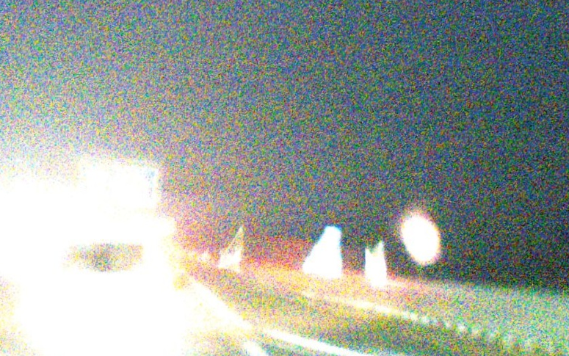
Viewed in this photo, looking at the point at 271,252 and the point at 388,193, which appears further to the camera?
the point at 271,252

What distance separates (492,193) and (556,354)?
14035 mm

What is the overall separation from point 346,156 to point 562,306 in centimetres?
1465

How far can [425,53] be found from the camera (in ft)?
103

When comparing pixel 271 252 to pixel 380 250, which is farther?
pixel 271 252

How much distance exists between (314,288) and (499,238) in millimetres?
16211

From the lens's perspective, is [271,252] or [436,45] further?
[271,252]

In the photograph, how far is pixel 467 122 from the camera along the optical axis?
31155mm

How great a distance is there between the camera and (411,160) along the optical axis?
31355 millimetres

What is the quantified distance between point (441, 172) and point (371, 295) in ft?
11.6

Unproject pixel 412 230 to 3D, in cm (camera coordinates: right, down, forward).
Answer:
(333, 132, 3124)

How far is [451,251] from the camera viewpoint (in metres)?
31.2

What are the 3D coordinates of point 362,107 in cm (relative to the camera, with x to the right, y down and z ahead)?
(203, -174, 3136)

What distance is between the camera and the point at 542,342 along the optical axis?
19.0 meters

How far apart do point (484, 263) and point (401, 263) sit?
2149 millimetres

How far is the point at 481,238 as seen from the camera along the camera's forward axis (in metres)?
31.1

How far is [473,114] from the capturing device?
102ft

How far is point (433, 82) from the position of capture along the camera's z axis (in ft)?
102

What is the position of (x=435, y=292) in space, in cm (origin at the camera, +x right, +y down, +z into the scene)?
(392, 284, 3105)

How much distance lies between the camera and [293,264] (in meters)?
46.4

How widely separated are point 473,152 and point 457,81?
1.77 m
